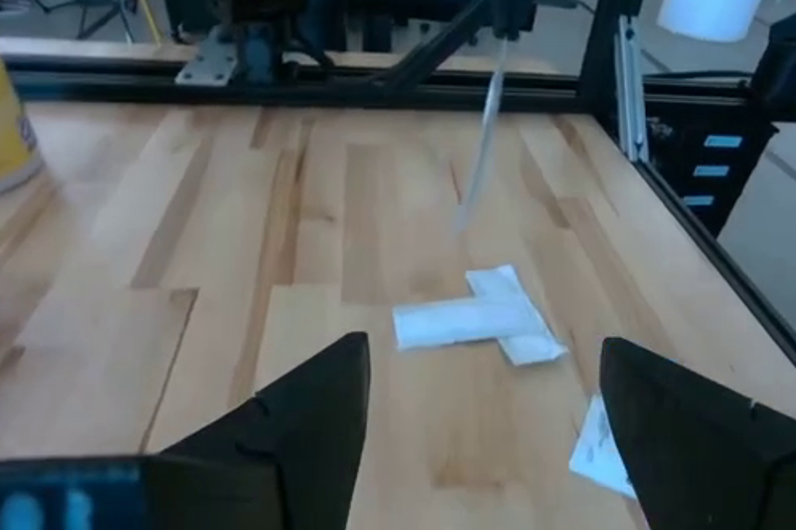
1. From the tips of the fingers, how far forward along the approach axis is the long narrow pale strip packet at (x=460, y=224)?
29.1 cm
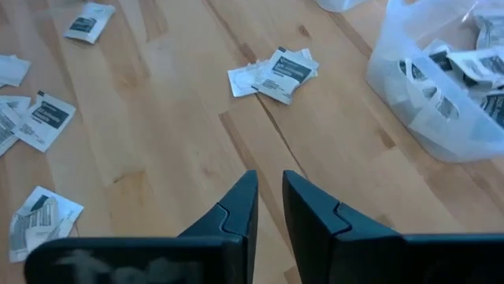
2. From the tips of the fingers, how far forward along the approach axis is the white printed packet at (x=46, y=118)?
17.2 cm
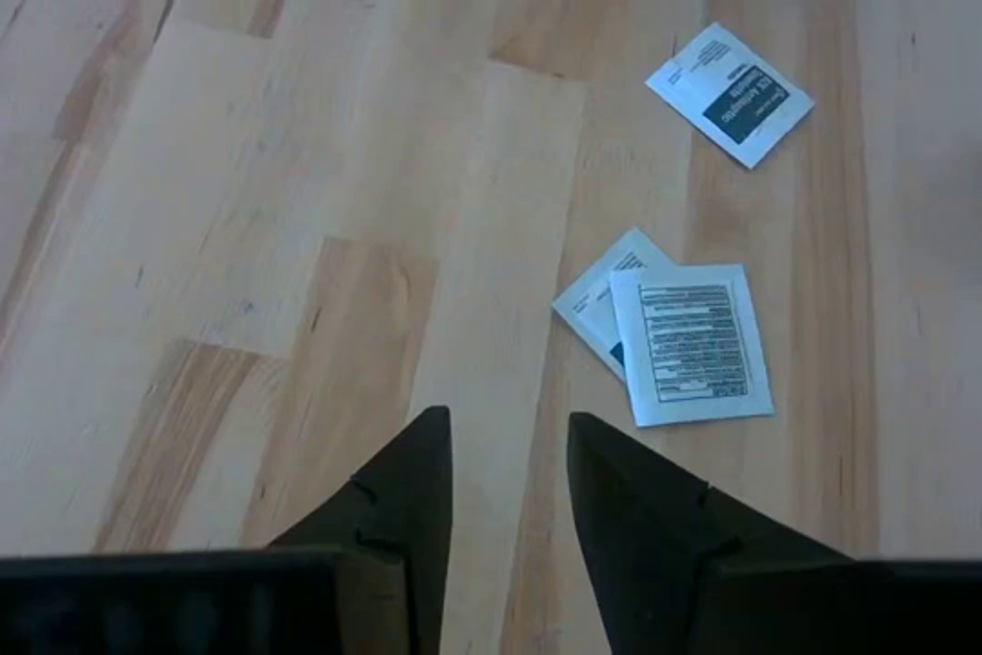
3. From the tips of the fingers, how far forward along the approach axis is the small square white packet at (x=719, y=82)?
17.3 cm
